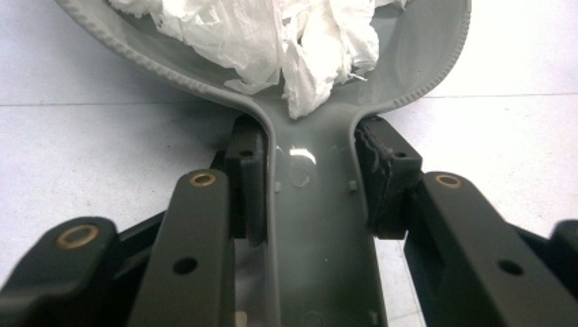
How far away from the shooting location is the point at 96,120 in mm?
102

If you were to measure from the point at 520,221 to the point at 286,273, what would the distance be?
12.6cm

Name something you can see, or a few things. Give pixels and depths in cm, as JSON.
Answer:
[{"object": "grey plastic dustpan", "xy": [321, 225], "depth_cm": 8.2}]

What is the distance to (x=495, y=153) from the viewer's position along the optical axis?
14.9cm

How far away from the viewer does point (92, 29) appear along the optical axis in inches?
2.86

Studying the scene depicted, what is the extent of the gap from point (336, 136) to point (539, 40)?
19.2 centimetres

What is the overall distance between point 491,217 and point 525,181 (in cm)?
11.6

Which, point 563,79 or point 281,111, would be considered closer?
point 281,111

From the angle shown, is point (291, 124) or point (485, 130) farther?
point (485, 130)

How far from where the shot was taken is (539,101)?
6.77 inches

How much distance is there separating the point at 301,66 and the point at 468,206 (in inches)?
2.37

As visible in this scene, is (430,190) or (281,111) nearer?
(430,190)

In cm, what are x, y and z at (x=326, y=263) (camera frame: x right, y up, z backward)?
(1.0, -2.6, -7.8)

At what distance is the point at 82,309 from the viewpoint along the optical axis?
0.149 ft

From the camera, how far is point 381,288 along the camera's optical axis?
75mm

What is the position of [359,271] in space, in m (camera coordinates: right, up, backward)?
(0.018, -0.028, -0.076)

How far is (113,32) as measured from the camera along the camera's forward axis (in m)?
0.079

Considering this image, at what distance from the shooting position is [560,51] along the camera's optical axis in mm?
194
